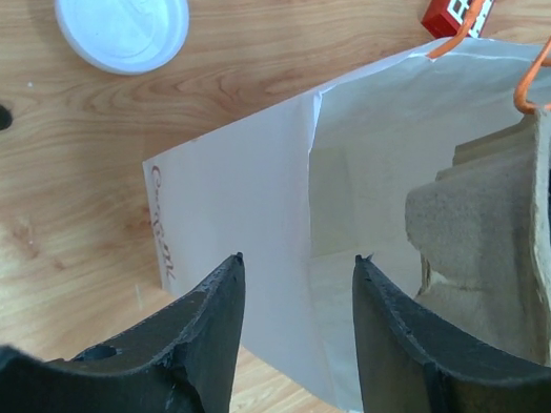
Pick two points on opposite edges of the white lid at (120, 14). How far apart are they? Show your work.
Physical size ~ 9.4 cm
Endpoints: (56, 14), (188, 14)
Size in pixels = 188 - 56 = 132 px
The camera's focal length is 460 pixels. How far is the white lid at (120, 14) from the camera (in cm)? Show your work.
Distance from the camera = focal length * physical size / size in pixels = 460 * 9.4 / 132 = 32.8 cm
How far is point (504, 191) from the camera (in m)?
0.130
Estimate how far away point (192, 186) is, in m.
0.272
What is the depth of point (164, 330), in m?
0.085
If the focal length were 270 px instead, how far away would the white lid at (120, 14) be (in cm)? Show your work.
Distance from the camera = focal length * physical size / size in pixels = 270 * 9.4 / 132 = 19.2 cm
